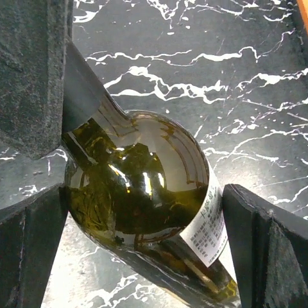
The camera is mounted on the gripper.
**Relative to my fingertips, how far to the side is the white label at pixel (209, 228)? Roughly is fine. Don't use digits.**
right: three centimetres

